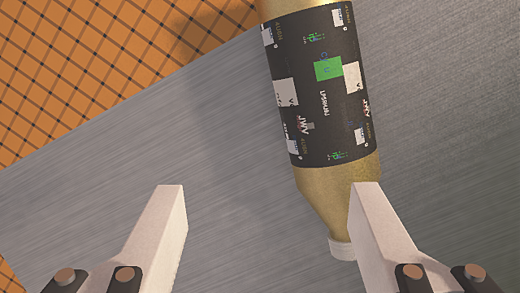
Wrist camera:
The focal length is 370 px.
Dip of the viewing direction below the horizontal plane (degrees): 75
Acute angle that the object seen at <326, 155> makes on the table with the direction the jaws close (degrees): 78
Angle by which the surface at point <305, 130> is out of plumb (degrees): 62
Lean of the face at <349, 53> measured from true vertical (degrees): 44
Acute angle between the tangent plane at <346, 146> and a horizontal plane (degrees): 16
